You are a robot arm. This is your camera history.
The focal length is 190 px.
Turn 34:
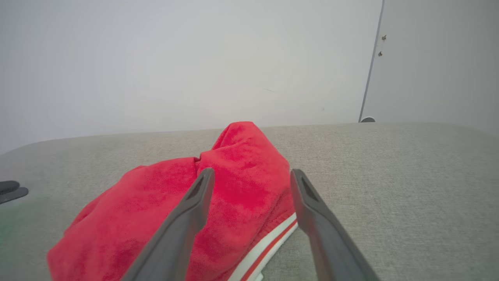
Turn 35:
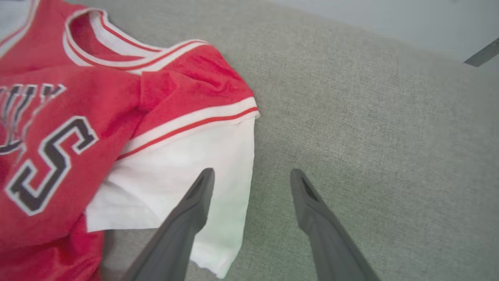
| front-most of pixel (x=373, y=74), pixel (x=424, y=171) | pixel (x=424, y=171) |
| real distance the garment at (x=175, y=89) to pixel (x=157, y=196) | 8.9cm |
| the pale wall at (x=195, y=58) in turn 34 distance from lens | 50.2cm |
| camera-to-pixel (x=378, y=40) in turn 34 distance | 48.6cm |
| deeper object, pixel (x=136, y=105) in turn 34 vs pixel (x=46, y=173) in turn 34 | pixel (x=136, y=105) in turn 34 |
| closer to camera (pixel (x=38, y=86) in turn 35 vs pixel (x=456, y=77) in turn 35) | pixel (x=38, y=86) in turn 35 |
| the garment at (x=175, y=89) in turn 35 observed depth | 16.8cm |
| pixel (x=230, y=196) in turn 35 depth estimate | 14.9cm |
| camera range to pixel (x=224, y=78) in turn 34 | 52.0cm |
